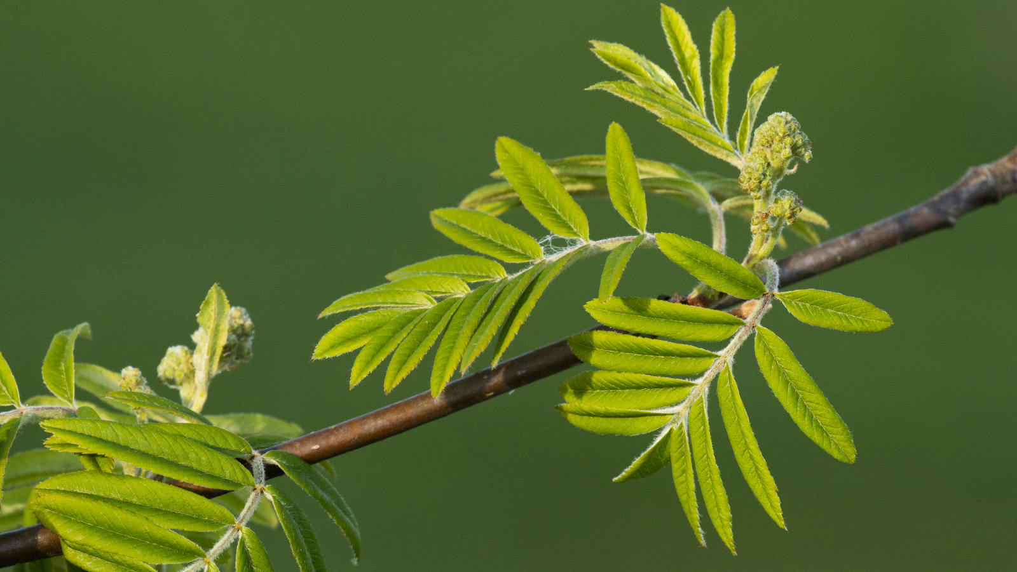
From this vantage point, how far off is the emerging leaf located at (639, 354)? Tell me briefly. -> About 20.4 cm from the camera.
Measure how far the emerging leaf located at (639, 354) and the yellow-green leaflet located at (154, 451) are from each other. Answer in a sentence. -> That's roughly 8.9 cm.
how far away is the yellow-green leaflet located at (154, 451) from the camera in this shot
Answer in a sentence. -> I'd estimate 19.0 cm.
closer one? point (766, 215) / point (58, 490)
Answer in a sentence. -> Point (58, 490) is closer.
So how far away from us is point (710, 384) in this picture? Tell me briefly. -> Looks like 20.6 cm.
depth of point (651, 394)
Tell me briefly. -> 20.4 cm, roughly.
